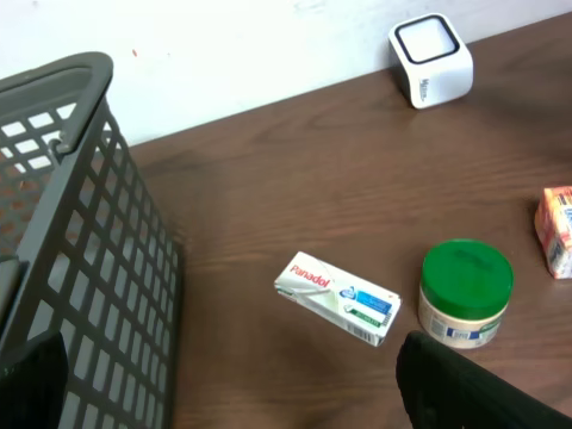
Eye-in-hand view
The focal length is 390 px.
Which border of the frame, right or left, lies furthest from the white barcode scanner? left
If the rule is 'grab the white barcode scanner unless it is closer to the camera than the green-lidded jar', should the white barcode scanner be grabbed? yes
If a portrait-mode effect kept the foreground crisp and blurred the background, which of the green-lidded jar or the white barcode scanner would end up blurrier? the white barcode scanner
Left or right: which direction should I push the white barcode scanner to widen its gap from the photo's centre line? right
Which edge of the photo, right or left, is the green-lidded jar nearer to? right
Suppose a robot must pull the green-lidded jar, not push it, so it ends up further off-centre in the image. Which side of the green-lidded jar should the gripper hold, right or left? right
